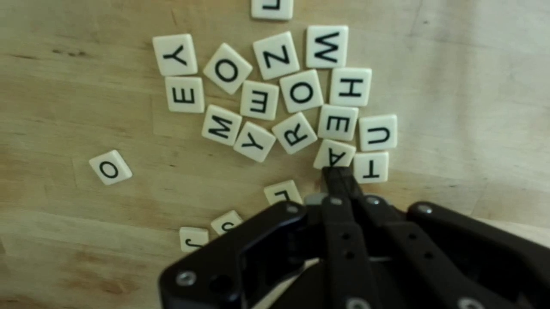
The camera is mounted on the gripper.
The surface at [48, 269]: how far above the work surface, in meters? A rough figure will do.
0.00 m
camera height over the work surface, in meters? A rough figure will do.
0.16 m
